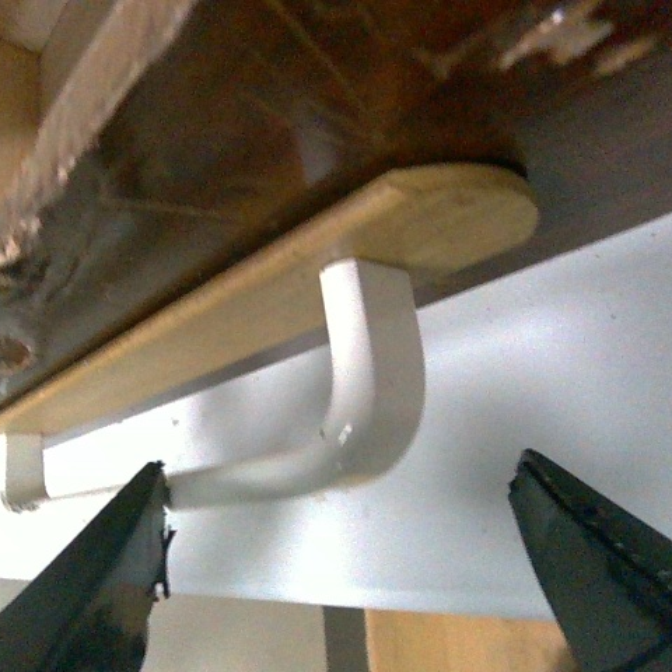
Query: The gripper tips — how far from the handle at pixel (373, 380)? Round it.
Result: The fingertips are 3 cm from the handle at pixel (373, 380).
